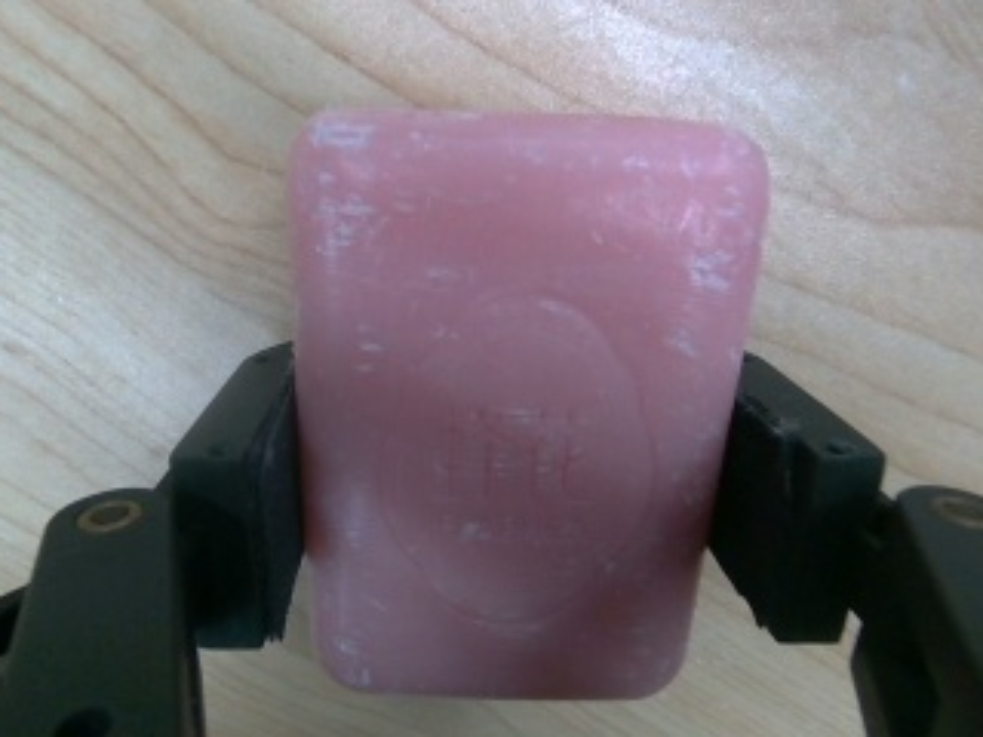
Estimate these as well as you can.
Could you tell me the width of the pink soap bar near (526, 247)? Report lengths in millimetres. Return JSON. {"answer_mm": 48}
